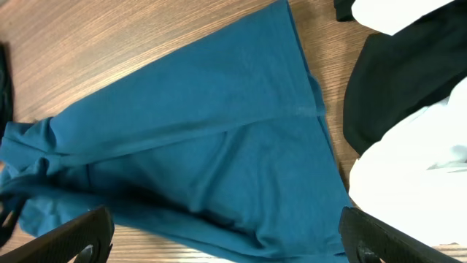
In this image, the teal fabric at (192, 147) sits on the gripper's left.
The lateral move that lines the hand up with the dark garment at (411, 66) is 167 mm to the right.
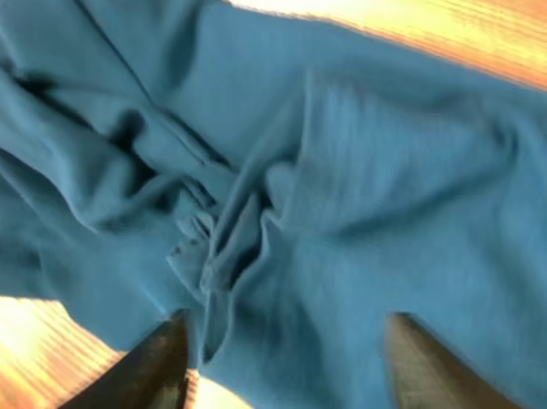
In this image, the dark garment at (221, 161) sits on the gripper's left.
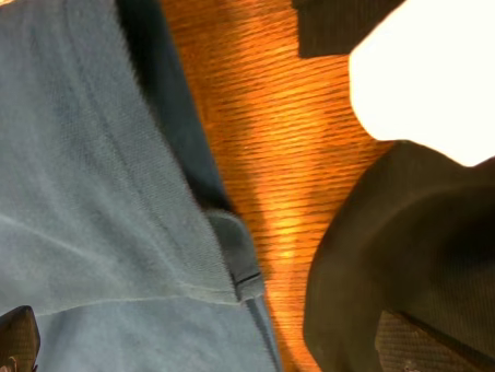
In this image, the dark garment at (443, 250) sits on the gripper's right.
